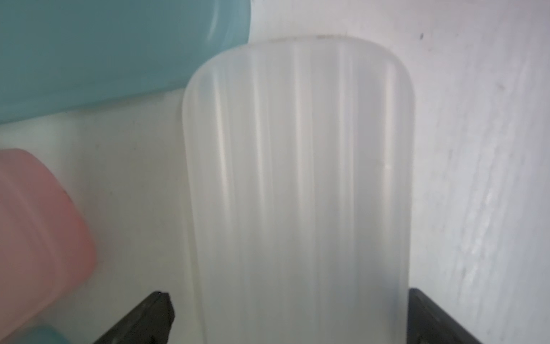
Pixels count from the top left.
What is the distance between the camera and the surface at [435, 199]?
A: 1.1in
B: 3.3in
C: 5.7in
D: 1.9in
B
From where this photo was taken, how far away is the surface at [142, 190]?
A: 42.7in
B: 9.2in
C: 4.3in
D: 19.9in
C
Estimate the camera's range to the surface at [14, 330].
A: 4.7in
B: 3.2in
A
Nearer to camera: the surface at [302, 133], or the surface at [64, 190]?
A: the surface at [64, 190]
B: the surface at [302, 133]
B
I need to know if the surface at [332, 316] is closer than 5in to the camera.
A: No
B: Yes
B
If I drew a straight line from the surface at [14, 330] to the surface at [302, 133], how long would it be?
A: 6.2in
B: 3.6in
A
In this picture, how far from the camera is the surface at [535, 316]?
A: 3.3in
B: 2.3in
A
